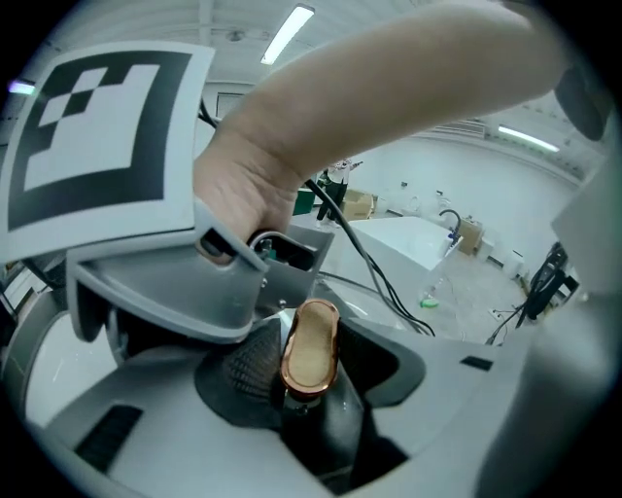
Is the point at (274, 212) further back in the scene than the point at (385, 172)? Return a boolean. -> false
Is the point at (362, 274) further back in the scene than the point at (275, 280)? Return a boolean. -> true
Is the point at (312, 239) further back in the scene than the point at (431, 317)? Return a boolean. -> false
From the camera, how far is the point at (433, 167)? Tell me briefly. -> It's roughly 2.859 m from the lens.
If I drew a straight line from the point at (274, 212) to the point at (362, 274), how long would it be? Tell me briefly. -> approx 1.164 m
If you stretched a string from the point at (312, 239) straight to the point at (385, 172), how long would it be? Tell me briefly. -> ~5.135 m
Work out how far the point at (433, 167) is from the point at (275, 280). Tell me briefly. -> Approximately 4.759 m.
